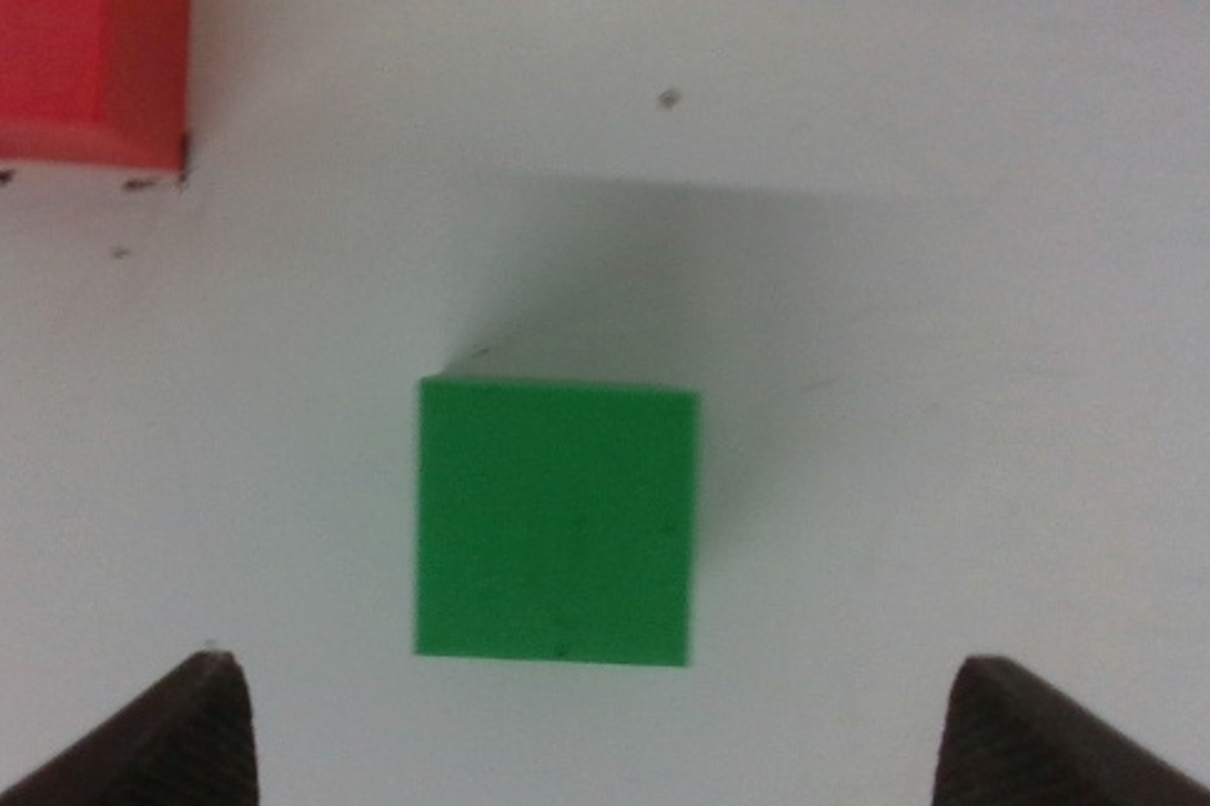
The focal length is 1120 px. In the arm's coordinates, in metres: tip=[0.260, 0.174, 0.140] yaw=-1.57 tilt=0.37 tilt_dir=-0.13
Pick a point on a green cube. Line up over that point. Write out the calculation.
Green cube: pixel (560, 520)
Where the gripper would land: (542, 648)
Gap right in the picture ≈ 0.003 m
Gap up in the picture ≈ 0.022 m
Picture right, in the arm's axes = (cos(yaw), sin(yaw)) = (cos(-1.57), sin(-1.57)) = (0.001, -1.000)
Picture up, in the arm's axes = (-sin(yaw), cos(yaw)) = (1.000, 0.001)
Move = gap right × picture right + gap up × picture up = 0.003 × (0.001, -1.000) + 0.022 × (1.000, 0.001) = (0.022, -0.003) m
New position = tip + move = (0.260, 0.174) + (0.022, -0.003) = (0.282, 0.171) m
Length of the move = √(0.022² + (-0.003)²) = 0.022 m
Lined up before the move (within 0.02 m)? 0.022 ≥ 0.02, so no
